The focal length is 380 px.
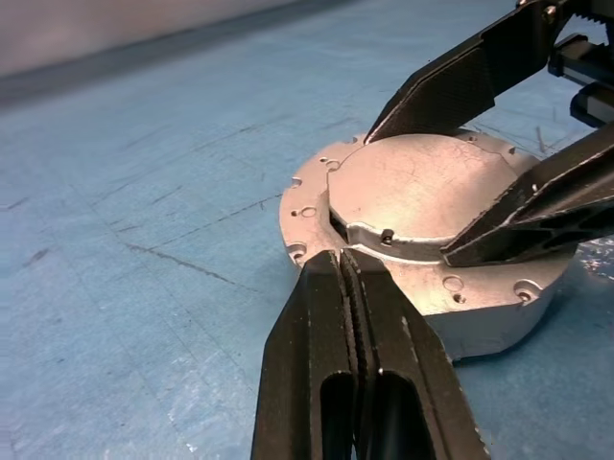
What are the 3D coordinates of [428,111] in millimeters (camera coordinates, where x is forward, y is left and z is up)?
(142, -46, 45)

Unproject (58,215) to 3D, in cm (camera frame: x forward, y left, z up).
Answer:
(21.5, 14.1, 1.0)

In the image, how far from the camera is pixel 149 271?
171 millimetres

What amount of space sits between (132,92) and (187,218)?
0.800ft

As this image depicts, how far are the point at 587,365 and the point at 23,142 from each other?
38.2 cm

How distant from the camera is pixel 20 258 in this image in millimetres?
188

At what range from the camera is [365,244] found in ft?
0.375

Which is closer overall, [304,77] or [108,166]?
[108,166]

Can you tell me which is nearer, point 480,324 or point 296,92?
point 480,324

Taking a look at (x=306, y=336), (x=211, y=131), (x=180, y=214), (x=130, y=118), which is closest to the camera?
(x=306, y=336)

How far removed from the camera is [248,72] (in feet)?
1.254

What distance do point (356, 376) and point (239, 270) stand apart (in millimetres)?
109

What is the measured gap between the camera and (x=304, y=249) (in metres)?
0.121

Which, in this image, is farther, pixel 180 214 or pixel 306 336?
pixel 180 214

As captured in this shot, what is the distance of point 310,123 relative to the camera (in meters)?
0.273

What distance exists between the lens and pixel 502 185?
0.114 m

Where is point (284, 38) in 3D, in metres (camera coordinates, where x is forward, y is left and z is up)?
(0.465, 0.027, 0.238)

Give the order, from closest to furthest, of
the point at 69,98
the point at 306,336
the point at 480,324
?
the point at 306,336 < the point at 480,324 < the point at 69,98

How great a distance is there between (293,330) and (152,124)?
0.284 metres

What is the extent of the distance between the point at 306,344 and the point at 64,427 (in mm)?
103

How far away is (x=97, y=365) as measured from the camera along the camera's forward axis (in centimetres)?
13.6

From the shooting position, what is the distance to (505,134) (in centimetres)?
22.3

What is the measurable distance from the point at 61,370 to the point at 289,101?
0.802 ft
